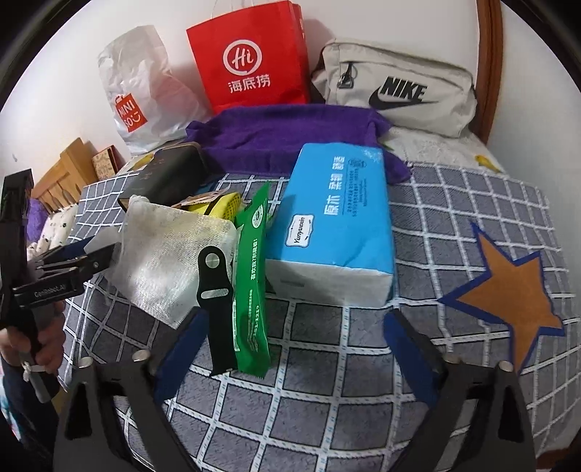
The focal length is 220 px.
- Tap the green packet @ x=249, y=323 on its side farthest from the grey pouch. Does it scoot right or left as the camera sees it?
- right
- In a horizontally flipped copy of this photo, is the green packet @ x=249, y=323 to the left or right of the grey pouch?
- right
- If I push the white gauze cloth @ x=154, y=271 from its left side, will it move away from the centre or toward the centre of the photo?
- toward the centre
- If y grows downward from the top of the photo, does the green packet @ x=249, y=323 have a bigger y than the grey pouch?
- yes
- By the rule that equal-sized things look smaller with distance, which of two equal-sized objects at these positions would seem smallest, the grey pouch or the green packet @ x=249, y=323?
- the grey pouch
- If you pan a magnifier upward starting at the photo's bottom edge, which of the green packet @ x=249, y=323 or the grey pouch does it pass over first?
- the green packet
